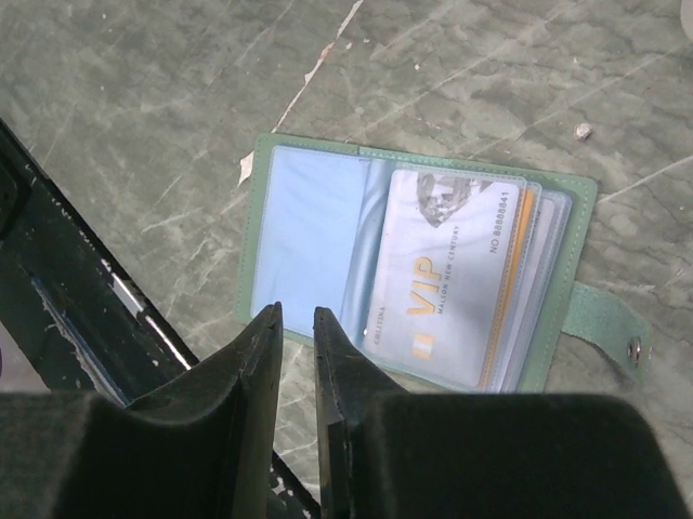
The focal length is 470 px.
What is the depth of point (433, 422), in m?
0.03
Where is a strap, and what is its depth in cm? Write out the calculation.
Pixel: (603, 321)
Opposite edges: (597, 347), (626, 304)
Apparent size = sqrt((626 - 597)^2 + (347 - 304)^2) = 52 px
True size ≈ 2.0 cm
Distance from the camera = focal length * true size / apparent size = 470 * 2.0 / 52 = 18.1 cm
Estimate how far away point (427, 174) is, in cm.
20.1
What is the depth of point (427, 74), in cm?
21.1
